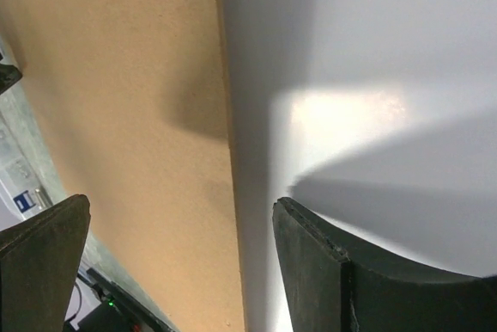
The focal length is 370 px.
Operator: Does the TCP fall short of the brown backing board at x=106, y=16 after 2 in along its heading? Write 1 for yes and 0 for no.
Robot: 1
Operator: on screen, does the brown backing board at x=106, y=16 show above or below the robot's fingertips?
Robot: above
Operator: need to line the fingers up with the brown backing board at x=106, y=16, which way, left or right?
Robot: left
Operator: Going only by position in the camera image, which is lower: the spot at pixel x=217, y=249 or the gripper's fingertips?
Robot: the spot at pixel x=217, y=249
